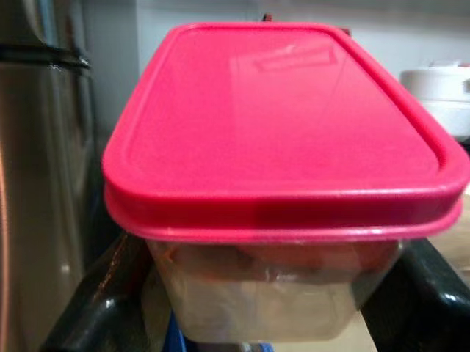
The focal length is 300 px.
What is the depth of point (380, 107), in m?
0.06
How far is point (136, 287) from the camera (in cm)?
6.0
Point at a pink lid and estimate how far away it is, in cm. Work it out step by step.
Pixel: (265, 132)
Endpoints: (114, 132), (445, 132)
Size in pixels = 445 - 114 = 331 px
Physical size ≈ 6.2 cm
Depth = focal length · physical size / size in pixels = 300 · 6.2 / 331 = 5.6 cm
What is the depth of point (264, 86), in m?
0.07
